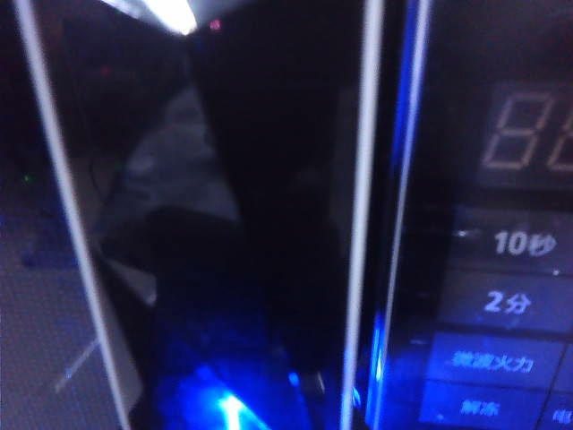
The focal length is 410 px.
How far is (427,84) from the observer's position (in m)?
0.072

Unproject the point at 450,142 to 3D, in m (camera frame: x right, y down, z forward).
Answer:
(0.029, -0.013, 0.075)

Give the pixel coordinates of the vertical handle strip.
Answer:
(278, 225)

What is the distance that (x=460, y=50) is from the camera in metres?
0.068

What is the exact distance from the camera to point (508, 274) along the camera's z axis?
0.085 meters

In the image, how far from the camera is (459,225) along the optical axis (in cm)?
8.1

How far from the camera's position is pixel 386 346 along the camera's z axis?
0.096 meters

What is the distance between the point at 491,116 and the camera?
72mm

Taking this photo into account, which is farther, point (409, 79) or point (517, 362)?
point (517, 362)

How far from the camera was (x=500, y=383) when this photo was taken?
0.096 metres

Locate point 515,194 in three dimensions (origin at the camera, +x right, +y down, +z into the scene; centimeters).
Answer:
(4.2, -0.4, 7.8)

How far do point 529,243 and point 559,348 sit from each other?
28 mm

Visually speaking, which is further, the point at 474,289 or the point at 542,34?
the point at 474,289

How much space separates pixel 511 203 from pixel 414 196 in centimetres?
1.8

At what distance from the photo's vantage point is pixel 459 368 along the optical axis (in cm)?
9.6

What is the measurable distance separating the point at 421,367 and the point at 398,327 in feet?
0.042
